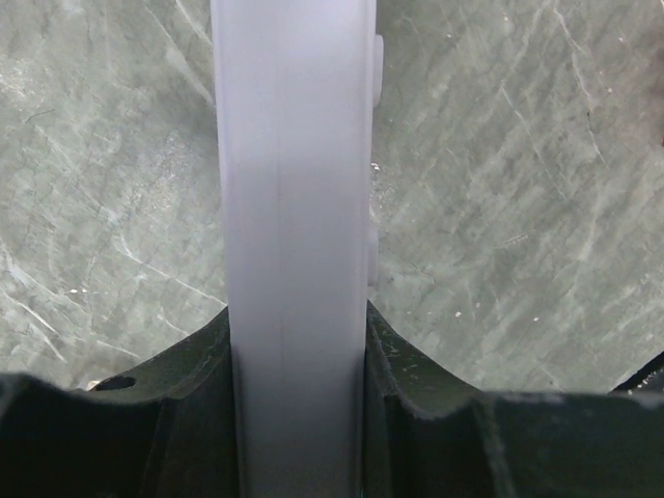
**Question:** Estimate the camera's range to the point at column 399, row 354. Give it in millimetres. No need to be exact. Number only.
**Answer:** 95

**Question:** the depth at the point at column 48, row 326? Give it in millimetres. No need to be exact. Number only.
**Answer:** 203

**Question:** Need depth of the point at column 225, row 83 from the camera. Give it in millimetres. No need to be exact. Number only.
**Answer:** 83

